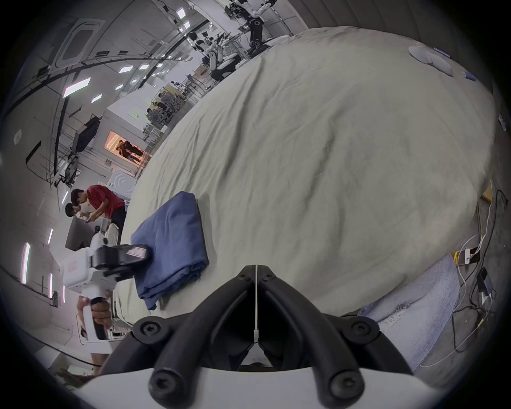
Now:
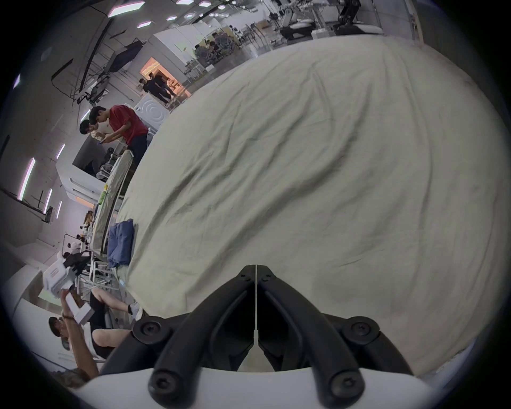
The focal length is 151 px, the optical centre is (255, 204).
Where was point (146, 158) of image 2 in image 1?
[125, 225]
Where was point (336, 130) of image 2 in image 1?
[191, 169]
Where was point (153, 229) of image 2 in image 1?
hidden
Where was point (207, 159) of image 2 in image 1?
[150, 213]
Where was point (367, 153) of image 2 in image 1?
[200, 174]
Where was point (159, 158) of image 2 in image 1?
[132, 222]
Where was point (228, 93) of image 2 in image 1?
[161, 161]
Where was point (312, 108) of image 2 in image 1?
[187, 159]
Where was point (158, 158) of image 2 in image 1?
[131, 222]
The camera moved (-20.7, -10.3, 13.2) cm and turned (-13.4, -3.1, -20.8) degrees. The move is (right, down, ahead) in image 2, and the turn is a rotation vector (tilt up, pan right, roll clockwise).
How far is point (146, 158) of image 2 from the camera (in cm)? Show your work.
In image 1: (125, 225)
Lens distortion: too large to triangulate
Estimated depth ~ 71.5 cm
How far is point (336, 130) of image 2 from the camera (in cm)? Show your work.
In image 1: (191, 169)
Lens distortion: too large to triangulate
Estimated depth ~ 19.0 cm
